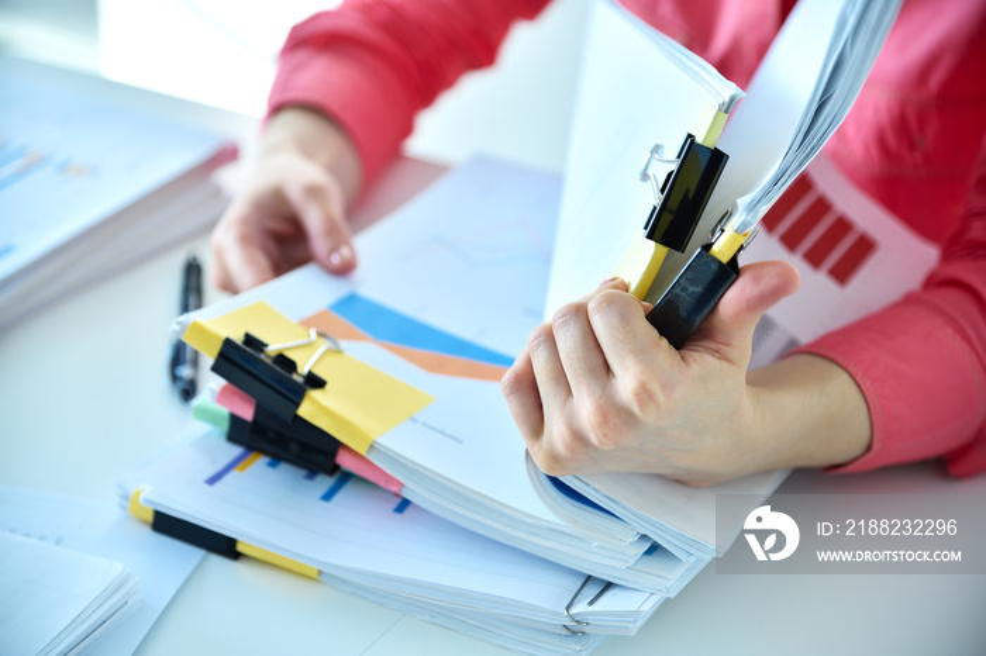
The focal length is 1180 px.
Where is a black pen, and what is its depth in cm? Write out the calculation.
Location: (181, 348)
Edge pixels: (183, 400), (193, 254)
Apparent size = sqrt((193 - 183)^2 + (400 - 254)^2) = 146 px
True size ≈ 8.0 cm
Depth = focal length * true size / apparent size = 1180 * 8.0 / 146 = 64.7 cm
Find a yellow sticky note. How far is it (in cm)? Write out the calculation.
Location: (344, 377)
Edge pixels: (195, 321), (406, 420)
Apparent size = sqrt((406 - 195)^2 + (420 - 321)^2) = 233 px
True size ≈ 10.8 cm
Depth = focal length * true size / apparent size = 1180 * 10.8 / 233 = 54.7 cm
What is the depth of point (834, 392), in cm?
57.0
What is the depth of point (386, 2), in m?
0.844
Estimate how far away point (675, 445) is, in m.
0.491
